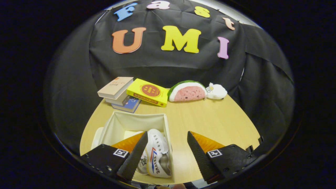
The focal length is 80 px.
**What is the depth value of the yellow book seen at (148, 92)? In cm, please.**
Approximately 51.2 centimeters

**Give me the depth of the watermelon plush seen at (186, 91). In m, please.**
Approximately 0.548 meters

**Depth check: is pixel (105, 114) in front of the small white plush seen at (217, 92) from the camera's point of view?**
Yes

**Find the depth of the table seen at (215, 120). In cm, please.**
Approximately 44.0 centimeters

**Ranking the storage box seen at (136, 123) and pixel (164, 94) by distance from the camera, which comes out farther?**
Pixel (164, 94)

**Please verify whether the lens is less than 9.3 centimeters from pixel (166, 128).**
No

